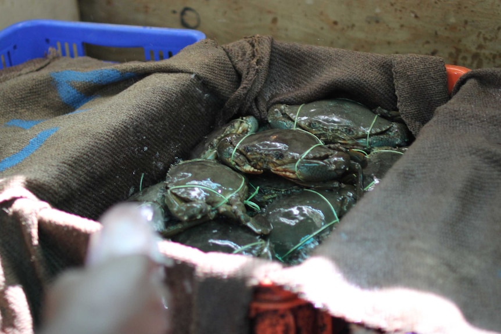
The length of the wet crab shell near (340, 123) is what?
roughly 181 mm

